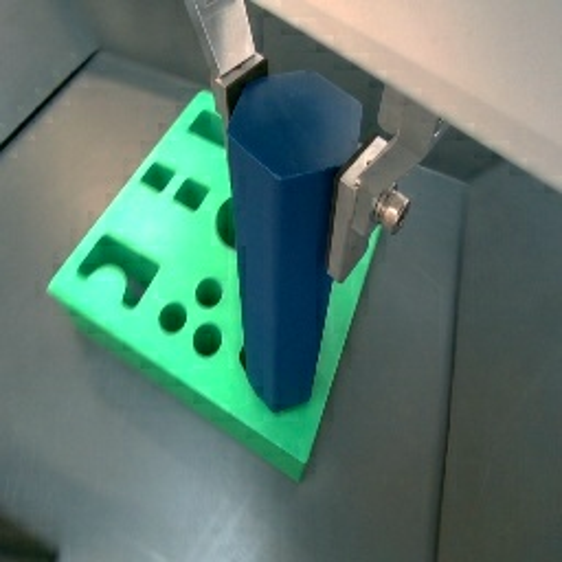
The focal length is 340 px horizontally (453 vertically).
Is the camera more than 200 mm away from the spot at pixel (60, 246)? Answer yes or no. Yes.
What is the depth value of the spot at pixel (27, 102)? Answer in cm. Measured from the camera, the spot at pixel (27, 102) is 44.1 cm away.
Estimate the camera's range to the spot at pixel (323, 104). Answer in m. In camera coordinates, the spot at pixel (323, 104) has a depth of 0.132 m.
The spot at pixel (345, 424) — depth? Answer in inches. The estimated depth of the spot at pixel (345, 424) from the camera is 11.3 in.
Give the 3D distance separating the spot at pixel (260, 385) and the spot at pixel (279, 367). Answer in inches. The actual distance between the spot at pixel (260, 385) and the spot at pixel (279, 367) is close to 1.3 in.
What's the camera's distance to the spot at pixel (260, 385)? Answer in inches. The range from the camera to the spot at pixel (260, 385) is 8.6 in.
